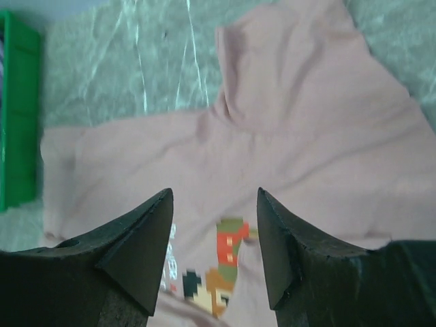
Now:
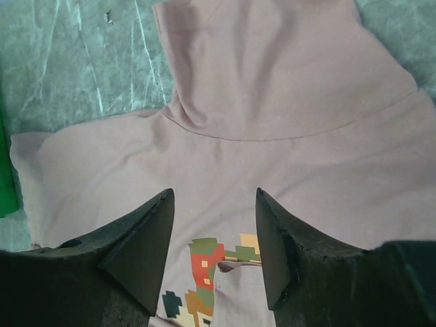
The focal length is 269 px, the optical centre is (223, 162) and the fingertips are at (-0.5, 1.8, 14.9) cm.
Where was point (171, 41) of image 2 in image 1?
[226, 55]
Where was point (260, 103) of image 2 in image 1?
[292, 106]
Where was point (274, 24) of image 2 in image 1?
[308, 49]
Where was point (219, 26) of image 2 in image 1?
[264, 48]
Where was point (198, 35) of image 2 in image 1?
[246, 54]
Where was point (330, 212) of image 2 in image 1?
[342, 192]
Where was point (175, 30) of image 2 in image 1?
[229, 48]
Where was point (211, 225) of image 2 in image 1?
[240, 205]
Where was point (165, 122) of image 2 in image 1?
[209, 119]
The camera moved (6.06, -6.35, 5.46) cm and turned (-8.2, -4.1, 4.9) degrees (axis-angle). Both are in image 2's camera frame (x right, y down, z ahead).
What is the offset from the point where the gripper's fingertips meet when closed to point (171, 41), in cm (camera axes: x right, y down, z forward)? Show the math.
Match in image 1: (226, 55)
Lens distortion: small
Without the rotation = (226, 55) rotated by (8.2, 4.1, -4.9) degrees = (235, 6)
Parallax in x = 235 − 171 = 64 px
Pixels from centre = 235 − 223 = 12 px
Depth = (focal length × move right − pixels from centre × move ahead) / parallax = (269 × 6.06 − 12 × 5.46) / 64 = (1630.14 − 65.52) / 64 = 1564.62 / 64 = 24.4 cm
Right of the camera = (x − centre x) × depth / focal length = (171 − 223) × 24.4 / 269 = -4.7 cm
Down from the camera = (y − centre y) × depth / focal length = (41 − 162) × 24.4 / 269 = -11.0 cm
From the fingertips = (right, down, depth) − fingertips = (-4.7, -11.0, 24.4) − (-0.5, 1.8, 14.9) = (-4.2, -12.8, 9.5) cm
Between the fingers? no
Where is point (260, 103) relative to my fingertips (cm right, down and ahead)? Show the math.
Match in image 1: (292, 106)
Lens distortion: small
Without the rotation = (292, 106) rotated by (8.2, 4.1, -4.9) degrees = (309, 56)
Parallax in x = 309 − 260 = 49 px
Pixels from centre = 309 − 223 = 86 px
Depth = (focal length × move right − pixels from centre × move ahead) / parallax = (269 × 6.06 − 86 × 5.46) / 49 = (1630.14 − 469.56) / 49 = 1160.58 / 49 = 23.7 cm
Right of the camera = (x − centre x) × depth / focal length = (260 − 223) × 23.7 / 269 = 3.3 cm
Down from the camera = (y − centre y) × depth / focal length = (103 − 162) × 23.7 / 269 = -5.2 cm
From the fingertips = (right, down, depth) − fingertips = (3.3, -5.2, 23.7) − (-0.5, 1.8, 14.9) = (3.8, -7.0, 8.8) cm
Between the fingers? no
